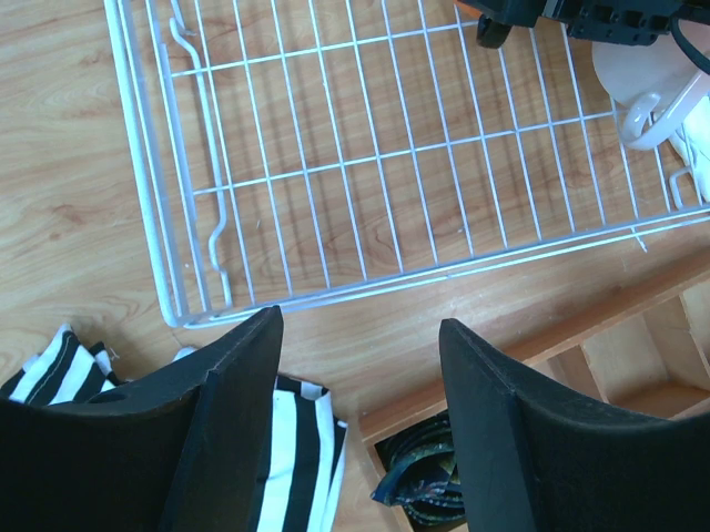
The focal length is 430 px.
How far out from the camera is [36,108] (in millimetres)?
331

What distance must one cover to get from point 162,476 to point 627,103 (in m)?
0.37

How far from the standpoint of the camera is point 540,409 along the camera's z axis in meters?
0.07

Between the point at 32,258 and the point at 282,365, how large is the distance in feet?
0.69

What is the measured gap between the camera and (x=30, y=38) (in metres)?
0.33

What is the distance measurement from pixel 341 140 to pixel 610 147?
23.2 centimetres

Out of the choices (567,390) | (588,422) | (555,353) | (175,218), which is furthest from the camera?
(175,218)

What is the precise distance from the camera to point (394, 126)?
354mm

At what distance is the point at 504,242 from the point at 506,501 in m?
0.30

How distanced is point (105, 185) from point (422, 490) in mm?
323

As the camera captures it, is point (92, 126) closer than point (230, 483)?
No

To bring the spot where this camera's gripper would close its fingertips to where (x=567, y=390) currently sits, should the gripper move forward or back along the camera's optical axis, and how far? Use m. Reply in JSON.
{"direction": "back", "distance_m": 0.064}

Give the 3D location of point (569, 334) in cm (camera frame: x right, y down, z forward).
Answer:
(15.5, 4.8, 32.2)

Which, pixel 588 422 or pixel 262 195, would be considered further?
pixel 262 195

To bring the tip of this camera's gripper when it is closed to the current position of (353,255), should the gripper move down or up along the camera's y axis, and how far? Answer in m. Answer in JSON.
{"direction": "up", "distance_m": 0.030}

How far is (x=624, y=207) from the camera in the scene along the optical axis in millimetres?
369

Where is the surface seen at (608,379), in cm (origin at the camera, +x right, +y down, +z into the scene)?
(20.8, 9.2, 36.1)

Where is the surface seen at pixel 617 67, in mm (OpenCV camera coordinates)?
(181, -144, 304)

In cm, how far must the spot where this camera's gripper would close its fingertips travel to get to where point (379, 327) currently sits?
20.3

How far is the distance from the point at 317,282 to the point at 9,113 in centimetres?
27.0

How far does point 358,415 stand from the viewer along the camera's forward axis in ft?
1.14

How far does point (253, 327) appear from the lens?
0.12m

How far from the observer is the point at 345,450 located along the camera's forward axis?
0.34 metres

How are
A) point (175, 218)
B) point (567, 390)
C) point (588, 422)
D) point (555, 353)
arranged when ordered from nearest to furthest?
point (588, 422) → point (567, 390) → point (555, 353) → point (175, 218)

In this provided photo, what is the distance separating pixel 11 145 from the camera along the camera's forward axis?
329 millimetres

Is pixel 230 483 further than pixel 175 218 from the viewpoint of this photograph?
No

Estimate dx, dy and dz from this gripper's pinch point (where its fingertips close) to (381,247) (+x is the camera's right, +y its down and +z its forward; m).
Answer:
(0.016, -0.037, 0.202)
